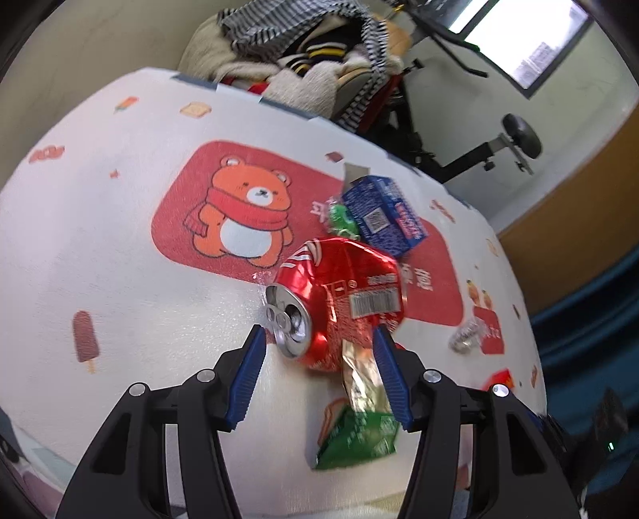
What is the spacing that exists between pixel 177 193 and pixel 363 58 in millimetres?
589

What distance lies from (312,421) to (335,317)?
0.081m

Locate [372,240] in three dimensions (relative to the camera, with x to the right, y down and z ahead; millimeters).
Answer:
(53, -25, 234)

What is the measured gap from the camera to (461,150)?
0.967m

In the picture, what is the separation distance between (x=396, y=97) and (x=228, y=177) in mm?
967

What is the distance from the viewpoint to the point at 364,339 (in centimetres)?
17.0

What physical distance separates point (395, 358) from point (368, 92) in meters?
0.676

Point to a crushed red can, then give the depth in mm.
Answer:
(335, 295), 159 mm

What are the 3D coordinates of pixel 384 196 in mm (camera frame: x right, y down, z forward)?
(63, -66, 222)

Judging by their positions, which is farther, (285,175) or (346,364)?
(285,175)

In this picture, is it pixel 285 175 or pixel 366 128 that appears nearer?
pixel 285 175

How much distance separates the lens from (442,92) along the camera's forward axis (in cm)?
88.7

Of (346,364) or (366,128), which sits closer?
(346,364)

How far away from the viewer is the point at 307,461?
5.23 inches

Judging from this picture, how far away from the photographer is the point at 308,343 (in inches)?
5.49

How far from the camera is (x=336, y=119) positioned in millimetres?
552

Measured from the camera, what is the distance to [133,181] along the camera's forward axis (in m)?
0.176

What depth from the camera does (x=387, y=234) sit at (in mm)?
224
